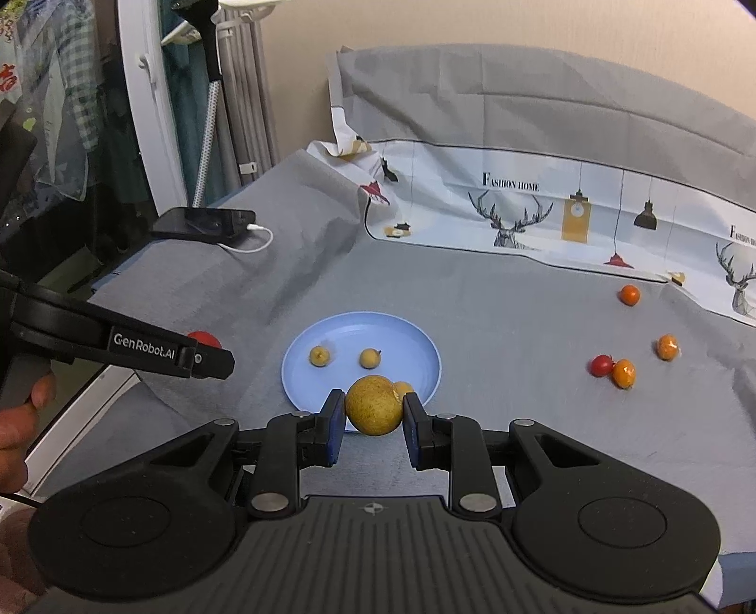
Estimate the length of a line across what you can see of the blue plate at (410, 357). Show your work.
Physical size ≈ 20.2 cm
Edges: (281, 365), (438, 354)
Size in pixels = sqrt((438 - 281)^2 + (365 - 354)^2) = 157 px
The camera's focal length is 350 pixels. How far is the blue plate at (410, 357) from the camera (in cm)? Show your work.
Distance from the camera = focal length * physical size / size in pixels = 350 * 20.2 / 157 = 45.0 cm
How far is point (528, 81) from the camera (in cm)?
56.9
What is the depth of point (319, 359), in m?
0.452
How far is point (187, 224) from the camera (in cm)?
44.6
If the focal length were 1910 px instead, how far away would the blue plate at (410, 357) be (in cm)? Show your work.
Distance from the camera = focal length * physical size / size in pixels = 1910 * 20.2 / 157 = 245.7 cm
